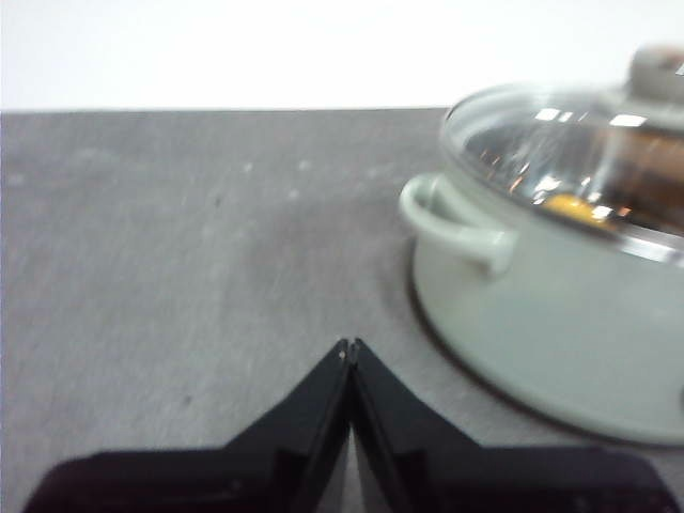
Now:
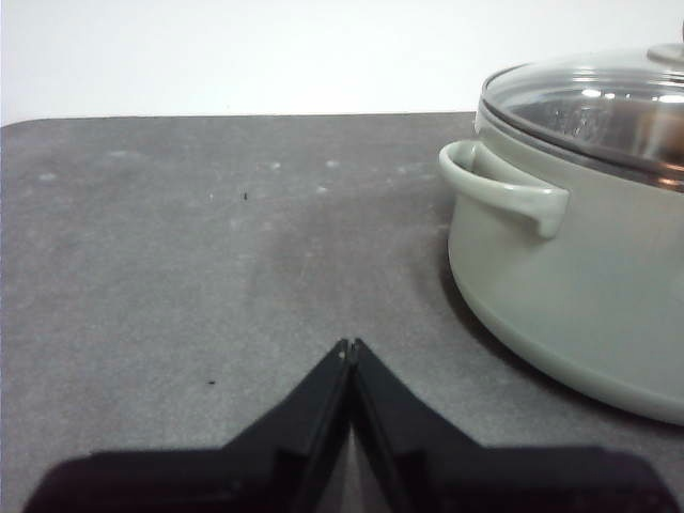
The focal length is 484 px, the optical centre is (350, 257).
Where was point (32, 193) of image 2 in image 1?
[1, 197]
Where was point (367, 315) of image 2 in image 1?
[336, 329]
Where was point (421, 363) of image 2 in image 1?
hidden
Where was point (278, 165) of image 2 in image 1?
[250, 166]
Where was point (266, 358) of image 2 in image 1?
[240, 374]
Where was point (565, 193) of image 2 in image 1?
[515, 238]
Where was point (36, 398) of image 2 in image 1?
[19, 417]
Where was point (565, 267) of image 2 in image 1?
[515, 299]
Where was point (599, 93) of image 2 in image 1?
[553, 119]
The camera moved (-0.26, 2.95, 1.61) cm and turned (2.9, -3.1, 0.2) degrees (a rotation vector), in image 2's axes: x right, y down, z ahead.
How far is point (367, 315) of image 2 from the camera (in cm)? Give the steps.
Same point in image 1: (336, 329)
Lens distortion: small
Corrected for the turn = (336, 329) rotated by (-2.9, 3.1, -0.2) degrees = (362, 354)
Shift in y = 354 - 315 = 39 px
Pixels from centre = 354 - 257 = 97 px
Depth = (focal length * move down - pixels from centre * move ahead) / shift = (484 * 2.95 - 97 * 1.61) / 39 = (1427.8 - 156.17) / 39 = 1271.63 / 39 = 32.6 cm
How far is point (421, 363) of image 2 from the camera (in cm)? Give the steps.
Same point in image 1: hidden, so can't triangulate
Depth by eye ≈ 29.2 cm
